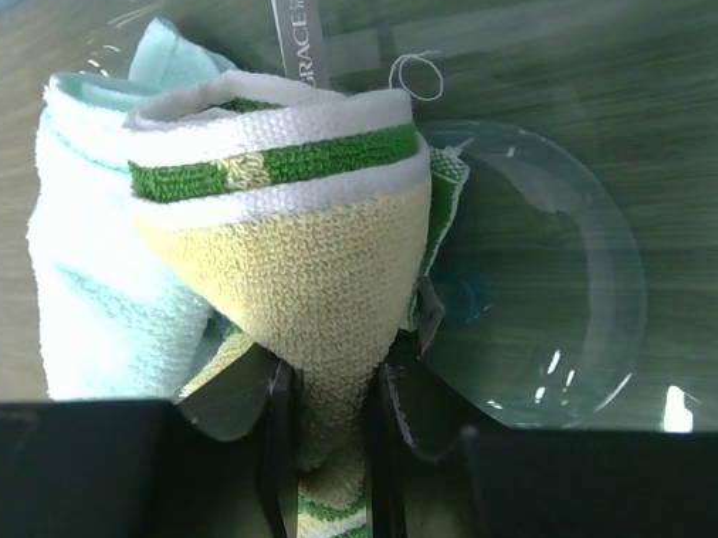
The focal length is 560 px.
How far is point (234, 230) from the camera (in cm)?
9.8
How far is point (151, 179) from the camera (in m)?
0.103
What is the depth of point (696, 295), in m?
0.129
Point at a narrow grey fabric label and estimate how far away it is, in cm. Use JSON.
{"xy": [294, 0], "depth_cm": 16.3}
